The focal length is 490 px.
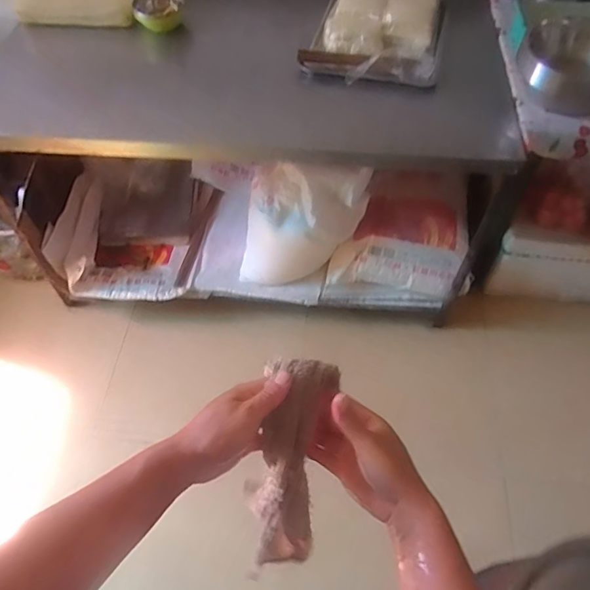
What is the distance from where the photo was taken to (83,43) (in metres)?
1.29

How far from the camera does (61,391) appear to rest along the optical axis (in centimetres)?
165.5

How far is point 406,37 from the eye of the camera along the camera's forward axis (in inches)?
47.19

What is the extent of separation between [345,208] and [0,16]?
4.253ft

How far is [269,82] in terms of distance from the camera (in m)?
1.21

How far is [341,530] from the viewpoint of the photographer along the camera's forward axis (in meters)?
1.26

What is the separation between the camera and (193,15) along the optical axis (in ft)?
4.51

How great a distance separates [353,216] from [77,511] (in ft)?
3.71

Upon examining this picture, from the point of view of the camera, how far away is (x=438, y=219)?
1.49 m

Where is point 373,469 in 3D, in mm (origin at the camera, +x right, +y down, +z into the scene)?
(68, 151, 425)

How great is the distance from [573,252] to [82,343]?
1.61 meters

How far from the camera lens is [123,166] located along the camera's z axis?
1727 mm

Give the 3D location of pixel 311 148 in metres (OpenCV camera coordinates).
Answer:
(0.041, -0.371, 1.238)

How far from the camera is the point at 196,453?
395mm

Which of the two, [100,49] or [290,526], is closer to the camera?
[290,526]

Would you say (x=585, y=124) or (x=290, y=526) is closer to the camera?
(x=290, y=526)

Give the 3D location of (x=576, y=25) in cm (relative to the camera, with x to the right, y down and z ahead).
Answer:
(58.6, -56.2, 101.8)

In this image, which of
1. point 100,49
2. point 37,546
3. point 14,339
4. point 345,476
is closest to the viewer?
point 37,546

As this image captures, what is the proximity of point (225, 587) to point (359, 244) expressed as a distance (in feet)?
3.17

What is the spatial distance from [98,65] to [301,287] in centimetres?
83.2

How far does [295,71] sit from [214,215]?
2.193ft

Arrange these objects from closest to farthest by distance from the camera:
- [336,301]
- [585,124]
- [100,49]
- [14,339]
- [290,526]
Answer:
[290,526] → [585,124] → [100,49] → [336,301] → [14,339]

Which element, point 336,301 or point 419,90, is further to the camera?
point 336,301
